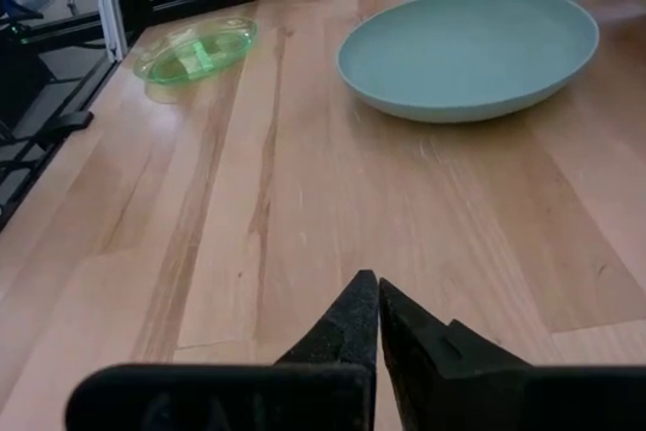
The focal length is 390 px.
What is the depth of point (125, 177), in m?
0.33
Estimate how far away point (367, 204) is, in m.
0.25
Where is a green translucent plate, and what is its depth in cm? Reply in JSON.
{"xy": [200, 48], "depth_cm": 48.7}
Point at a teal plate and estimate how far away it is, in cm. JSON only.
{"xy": [446, 60], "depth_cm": 33.8}
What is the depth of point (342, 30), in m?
0.44
